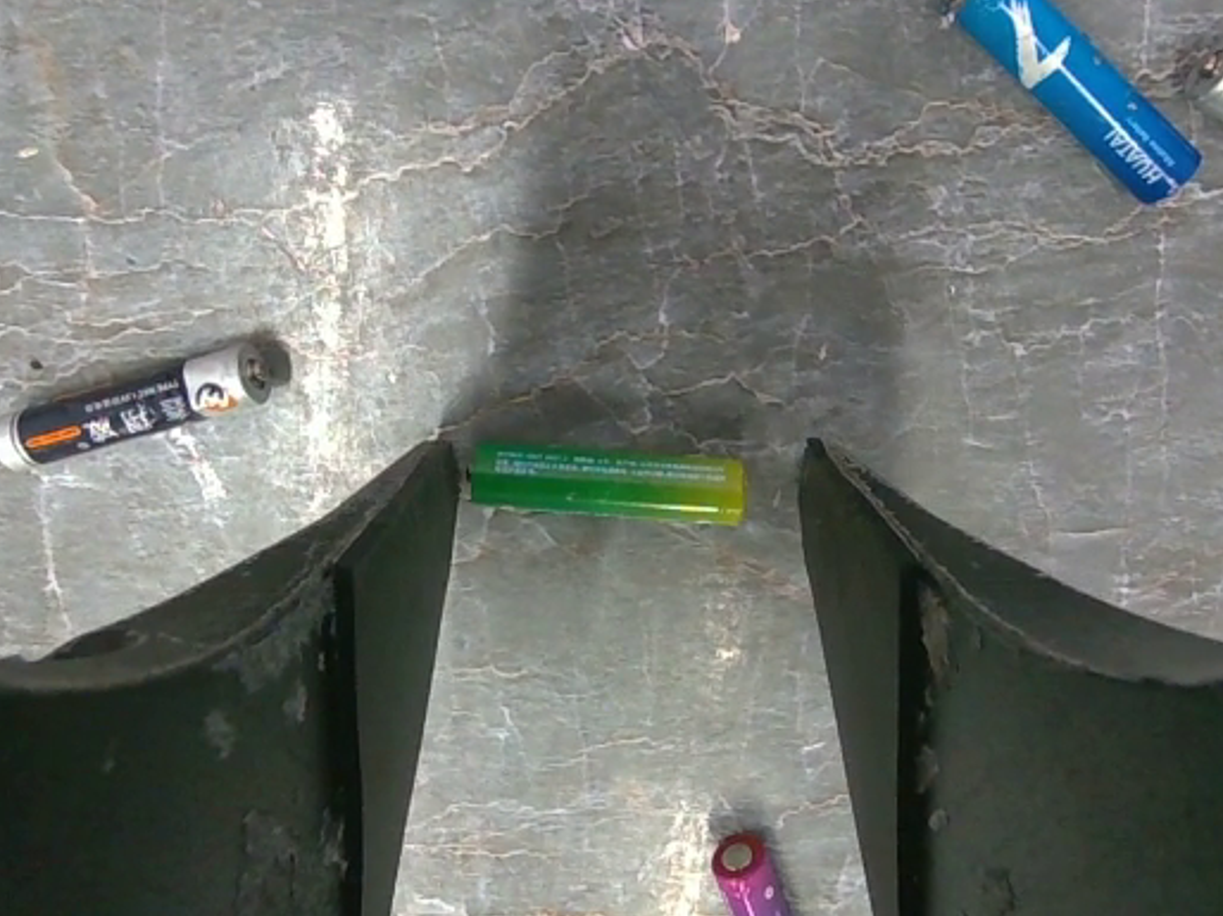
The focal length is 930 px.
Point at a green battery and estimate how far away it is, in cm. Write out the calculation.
Location: (538, 479)
Opposite edges: (471, 473), (746, 493)
Span in pixels = √((746 - 471)² + (493 - 473)²) = 276 px
Real span ≈ 4.3 cm
Distance = focal length × real span / span in pixels = 930 × 4.3 / 276 = 14.5 cm
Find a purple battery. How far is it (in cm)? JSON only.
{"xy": [741, 862], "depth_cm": 16.6}
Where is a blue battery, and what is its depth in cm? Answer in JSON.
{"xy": [1000, 5], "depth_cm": 12.5}
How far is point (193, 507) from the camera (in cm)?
15.5
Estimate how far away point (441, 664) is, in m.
0.163
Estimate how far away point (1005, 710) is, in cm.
6.8
